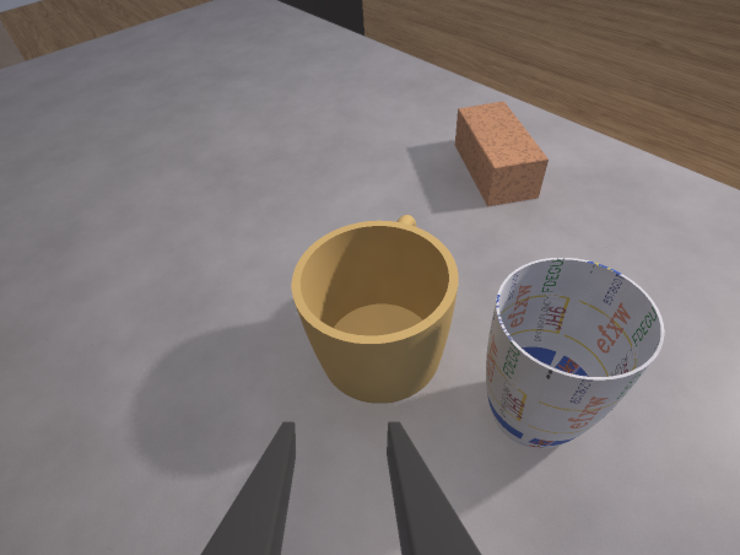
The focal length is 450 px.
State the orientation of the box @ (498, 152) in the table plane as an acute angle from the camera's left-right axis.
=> 81 deg
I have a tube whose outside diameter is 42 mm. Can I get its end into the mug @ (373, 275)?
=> yes
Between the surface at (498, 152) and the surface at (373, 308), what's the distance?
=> 163 mm
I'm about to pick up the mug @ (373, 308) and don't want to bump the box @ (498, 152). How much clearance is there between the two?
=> 93 mm
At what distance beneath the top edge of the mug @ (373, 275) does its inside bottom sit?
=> 66 mm
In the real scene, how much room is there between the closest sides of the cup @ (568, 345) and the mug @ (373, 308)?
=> 20 mm
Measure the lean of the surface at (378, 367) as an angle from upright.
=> 3 deg
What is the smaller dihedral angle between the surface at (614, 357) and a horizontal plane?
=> 86 deg
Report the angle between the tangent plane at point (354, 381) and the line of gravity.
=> 5 deg
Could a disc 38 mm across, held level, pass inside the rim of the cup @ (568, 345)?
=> yes
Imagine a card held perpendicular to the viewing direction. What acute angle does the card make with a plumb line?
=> 47 deg
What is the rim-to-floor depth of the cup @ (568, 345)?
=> 84 mm
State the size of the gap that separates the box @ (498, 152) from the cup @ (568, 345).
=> 149 mm
